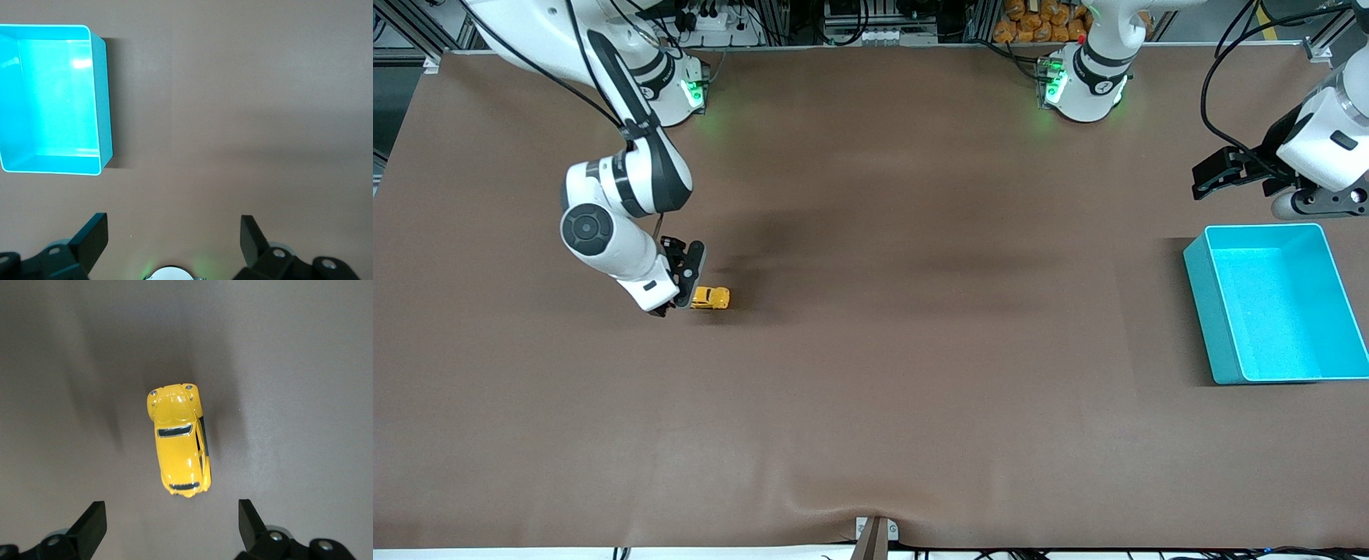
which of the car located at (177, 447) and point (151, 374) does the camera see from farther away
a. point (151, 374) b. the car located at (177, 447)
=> a.
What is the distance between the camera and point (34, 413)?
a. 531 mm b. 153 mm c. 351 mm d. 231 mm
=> d.
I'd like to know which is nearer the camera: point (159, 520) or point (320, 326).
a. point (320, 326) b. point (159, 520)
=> a.
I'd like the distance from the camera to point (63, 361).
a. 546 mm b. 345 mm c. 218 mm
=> c.
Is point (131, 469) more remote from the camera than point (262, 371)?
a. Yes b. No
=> a.
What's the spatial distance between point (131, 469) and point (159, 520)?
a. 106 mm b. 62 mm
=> b.
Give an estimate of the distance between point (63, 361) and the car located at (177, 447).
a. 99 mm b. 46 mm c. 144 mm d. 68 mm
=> c.
